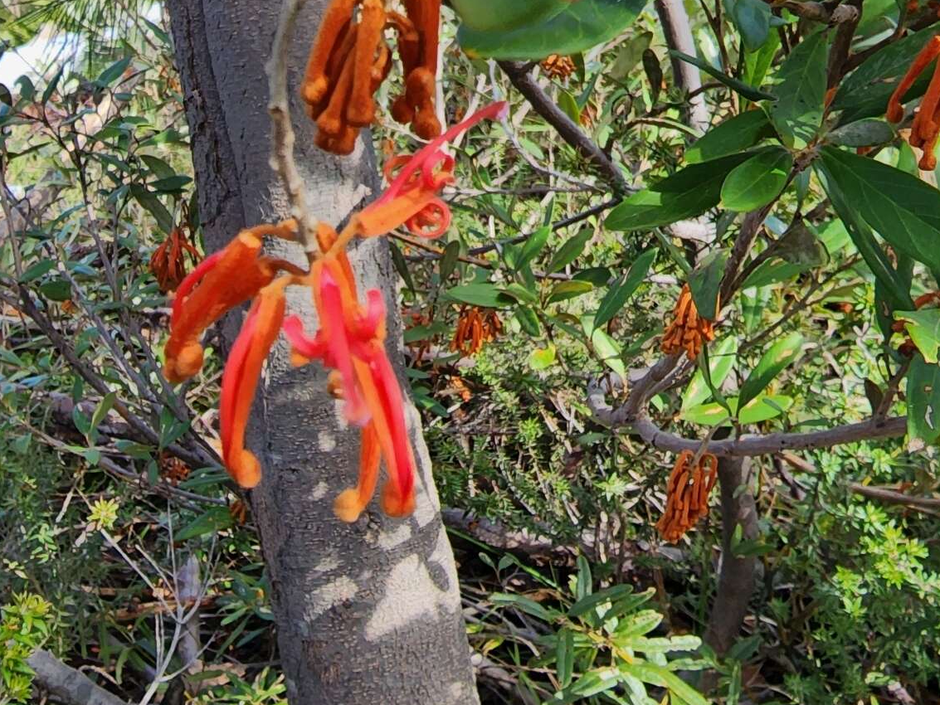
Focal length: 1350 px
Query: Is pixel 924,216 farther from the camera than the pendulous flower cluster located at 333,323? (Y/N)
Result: Y
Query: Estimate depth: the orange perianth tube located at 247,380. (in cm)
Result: Around 19.6 cm
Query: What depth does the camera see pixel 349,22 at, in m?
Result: Around 0.197 m
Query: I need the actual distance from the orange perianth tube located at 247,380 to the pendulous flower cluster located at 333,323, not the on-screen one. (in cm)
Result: Around 1.8 cm
